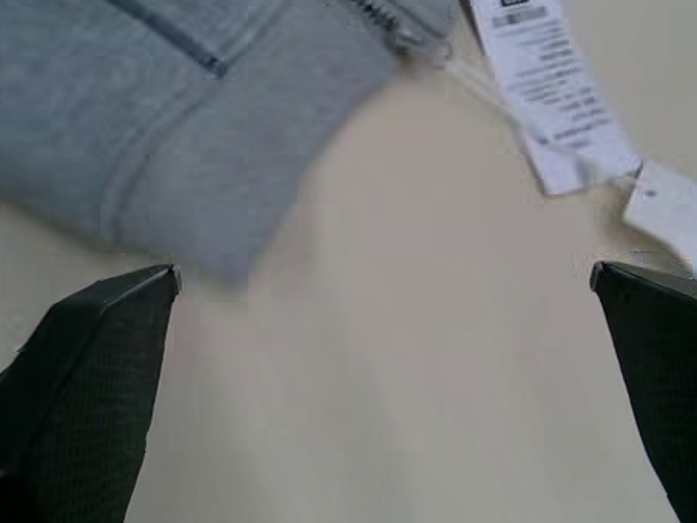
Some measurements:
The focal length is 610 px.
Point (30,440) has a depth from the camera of 2 inches.
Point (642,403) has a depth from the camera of 4 inches.
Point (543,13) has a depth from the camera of 11 inches.
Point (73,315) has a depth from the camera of 3 inches.
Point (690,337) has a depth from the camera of 3 inches.
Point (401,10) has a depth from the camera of 9 inches.
